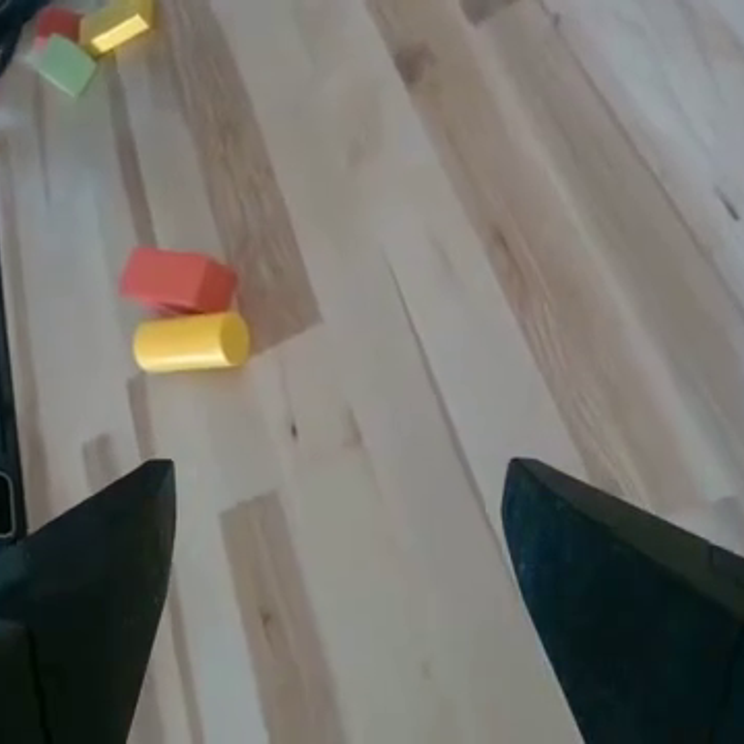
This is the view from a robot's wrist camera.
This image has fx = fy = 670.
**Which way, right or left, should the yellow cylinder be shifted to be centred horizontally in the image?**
right

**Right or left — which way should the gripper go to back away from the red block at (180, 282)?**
right

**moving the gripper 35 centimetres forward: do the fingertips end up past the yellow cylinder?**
yes

